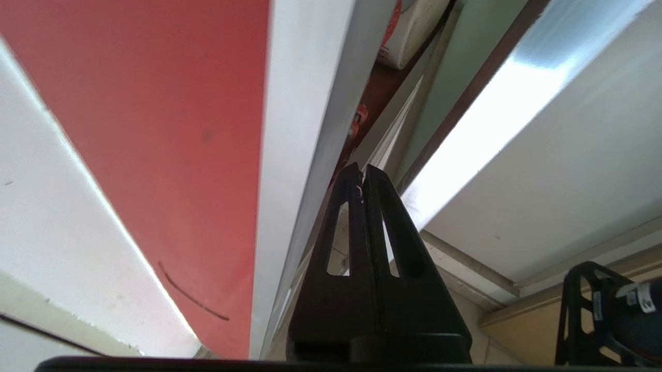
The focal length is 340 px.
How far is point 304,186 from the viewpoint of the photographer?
0.451 ft

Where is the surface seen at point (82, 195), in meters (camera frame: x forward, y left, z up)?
(0.272, 0.201, -0.006)

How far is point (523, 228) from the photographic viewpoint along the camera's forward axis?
1.029 metres

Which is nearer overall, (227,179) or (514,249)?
(227,179)

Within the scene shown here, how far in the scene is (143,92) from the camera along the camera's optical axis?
14.0 cm

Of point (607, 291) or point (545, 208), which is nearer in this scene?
point (607, 291)

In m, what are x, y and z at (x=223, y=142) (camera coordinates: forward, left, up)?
(0.139, 0.044, 0.019)

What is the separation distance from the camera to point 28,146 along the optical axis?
0.216 metres

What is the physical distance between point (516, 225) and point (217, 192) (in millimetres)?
1065

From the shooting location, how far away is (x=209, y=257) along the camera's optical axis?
0.871 feet

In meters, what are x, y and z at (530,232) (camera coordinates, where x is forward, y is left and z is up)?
(1.035, -0.613, -0.136)

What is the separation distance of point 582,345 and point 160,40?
562 mm

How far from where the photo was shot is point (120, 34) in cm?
12.1

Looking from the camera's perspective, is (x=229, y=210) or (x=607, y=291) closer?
(x=229, y=210)

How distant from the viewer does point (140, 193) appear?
233 millimetres

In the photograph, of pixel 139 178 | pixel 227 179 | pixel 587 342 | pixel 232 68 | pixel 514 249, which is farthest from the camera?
pixel 514 249

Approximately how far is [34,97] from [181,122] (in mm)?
123

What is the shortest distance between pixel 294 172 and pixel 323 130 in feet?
0.085

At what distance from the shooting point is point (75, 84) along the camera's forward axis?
163 mm

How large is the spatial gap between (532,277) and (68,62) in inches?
54.08

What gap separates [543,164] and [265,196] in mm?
894

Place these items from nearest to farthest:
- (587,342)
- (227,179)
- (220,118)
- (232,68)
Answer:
(232,68), (220,118), (227,179), (587,342)

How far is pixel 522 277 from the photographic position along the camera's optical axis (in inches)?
47.59
